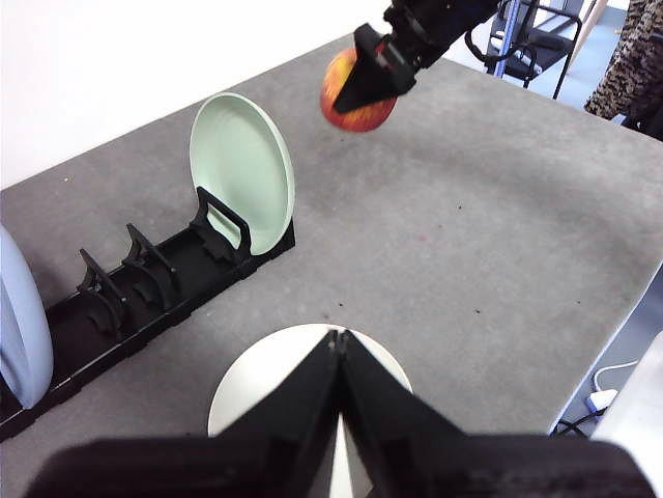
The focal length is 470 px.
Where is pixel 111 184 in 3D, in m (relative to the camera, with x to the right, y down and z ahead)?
(-0.355, -0.103, 0.738)

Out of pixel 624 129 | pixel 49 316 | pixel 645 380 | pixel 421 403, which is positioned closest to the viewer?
pixel 421 403

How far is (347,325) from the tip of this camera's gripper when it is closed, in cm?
43.7

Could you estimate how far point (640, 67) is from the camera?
1.413m

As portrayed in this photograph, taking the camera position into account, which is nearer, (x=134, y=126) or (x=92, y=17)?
(x=92, y=17)

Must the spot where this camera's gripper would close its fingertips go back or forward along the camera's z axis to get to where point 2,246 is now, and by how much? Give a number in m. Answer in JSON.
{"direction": "forward", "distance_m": 0.271}

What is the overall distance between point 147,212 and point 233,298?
21.9cm

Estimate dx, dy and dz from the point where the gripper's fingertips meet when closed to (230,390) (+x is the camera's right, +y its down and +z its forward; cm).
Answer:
(-11.2, 11.4, 35.9)

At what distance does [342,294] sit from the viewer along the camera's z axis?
588mm

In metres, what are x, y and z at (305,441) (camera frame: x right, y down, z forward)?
(-0.006, 0.032, 0.078)

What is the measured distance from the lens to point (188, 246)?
0.637m

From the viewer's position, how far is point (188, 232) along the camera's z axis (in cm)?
63.8

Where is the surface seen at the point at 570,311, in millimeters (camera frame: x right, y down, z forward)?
(277, 74, 567)

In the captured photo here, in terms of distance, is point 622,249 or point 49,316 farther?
point 622,249

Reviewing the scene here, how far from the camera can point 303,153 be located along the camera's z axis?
2.583 feet

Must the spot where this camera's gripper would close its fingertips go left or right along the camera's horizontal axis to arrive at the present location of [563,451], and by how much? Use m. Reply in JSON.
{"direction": "right", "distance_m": 0.025}

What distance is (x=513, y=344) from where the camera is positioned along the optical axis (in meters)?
0.536

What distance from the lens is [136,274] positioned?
23.24 inches

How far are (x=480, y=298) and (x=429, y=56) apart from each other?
29.2cm

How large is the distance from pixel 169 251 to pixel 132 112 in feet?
1.105

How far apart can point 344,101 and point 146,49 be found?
0.490 meters

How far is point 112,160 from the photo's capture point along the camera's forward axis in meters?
0.778

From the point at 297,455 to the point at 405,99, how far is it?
0.896 meters

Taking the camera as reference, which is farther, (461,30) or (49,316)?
(49,316)

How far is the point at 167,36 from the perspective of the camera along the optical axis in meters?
0.794

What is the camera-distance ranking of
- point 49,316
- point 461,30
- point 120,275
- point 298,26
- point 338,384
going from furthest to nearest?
point 298,26, point 120,275, point 49,316, point 461,30, point 338,384

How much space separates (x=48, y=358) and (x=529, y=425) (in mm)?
458
